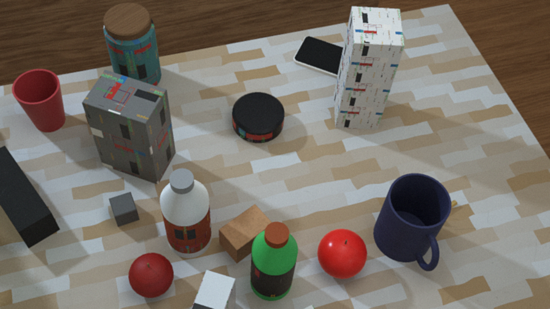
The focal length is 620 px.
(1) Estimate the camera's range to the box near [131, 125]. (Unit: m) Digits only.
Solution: 0.834
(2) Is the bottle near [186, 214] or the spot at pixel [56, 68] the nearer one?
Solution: bottle near [186, 214]
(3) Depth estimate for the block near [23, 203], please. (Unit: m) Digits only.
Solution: 0.860
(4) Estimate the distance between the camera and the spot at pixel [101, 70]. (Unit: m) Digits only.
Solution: 1.068
